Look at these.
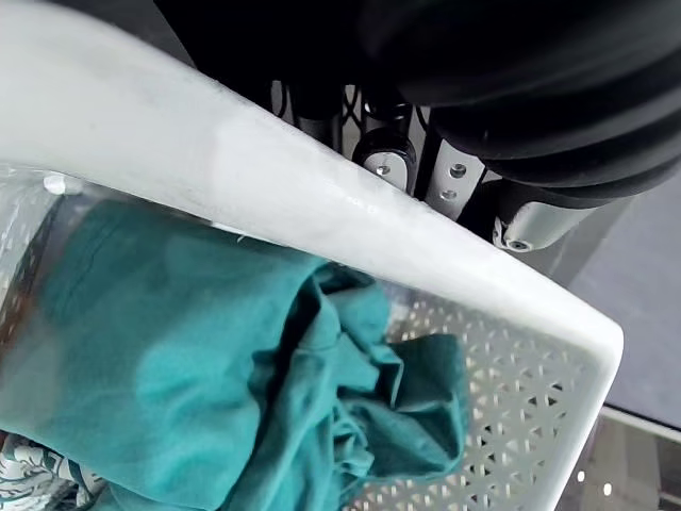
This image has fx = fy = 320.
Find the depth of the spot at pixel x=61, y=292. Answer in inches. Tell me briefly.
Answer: About 3.7 inches.
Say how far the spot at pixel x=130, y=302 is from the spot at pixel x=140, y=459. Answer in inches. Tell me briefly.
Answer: ~1.6 inches
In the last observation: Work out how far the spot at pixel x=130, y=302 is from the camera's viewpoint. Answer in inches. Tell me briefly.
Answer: Somewhere near 3.6 inches.
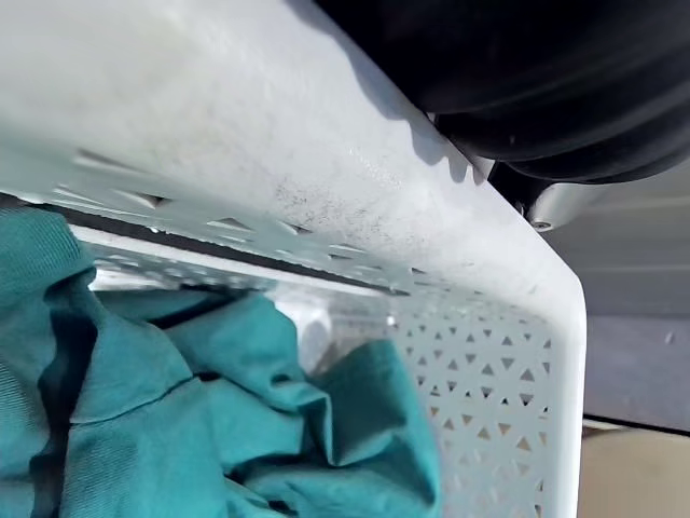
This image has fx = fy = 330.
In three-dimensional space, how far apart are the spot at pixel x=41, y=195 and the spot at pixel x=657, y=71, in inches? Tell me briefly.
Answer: About 4.0 inches apart.
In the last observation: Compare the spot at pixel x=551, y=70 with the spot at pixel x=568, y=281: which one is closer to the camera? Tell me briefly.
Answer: The spot at pixel x=551, y=70 is in front.
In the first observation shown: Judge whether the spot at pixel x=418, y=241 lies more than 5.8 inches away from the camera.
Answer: No
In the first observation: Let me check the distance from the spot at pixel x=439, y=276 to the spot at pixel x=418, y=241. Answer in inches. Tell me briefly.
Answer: Looks like 0.6 inches.
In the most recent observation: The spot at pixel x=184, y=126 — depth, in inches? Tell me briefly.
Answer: It's roughly 1.7 inches from the lens.
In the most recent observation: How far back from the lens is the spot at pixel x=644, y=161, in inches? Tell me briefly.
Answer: Close to 2.2 inches.
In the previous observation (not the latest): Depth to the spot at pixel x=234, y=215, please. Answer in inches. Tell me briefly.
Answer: About 2.4 inches from the camera.
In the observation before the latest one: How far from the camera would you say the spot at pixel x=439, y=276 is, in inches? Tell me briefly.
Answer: Maybe 3.2 inches.
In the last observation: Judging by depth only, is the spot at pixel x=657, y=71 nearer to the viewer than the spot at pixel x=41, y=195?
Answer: Yes
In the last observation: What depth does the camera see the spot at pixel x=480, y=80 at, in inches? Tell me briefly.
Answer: 2.0 inches, roughly.
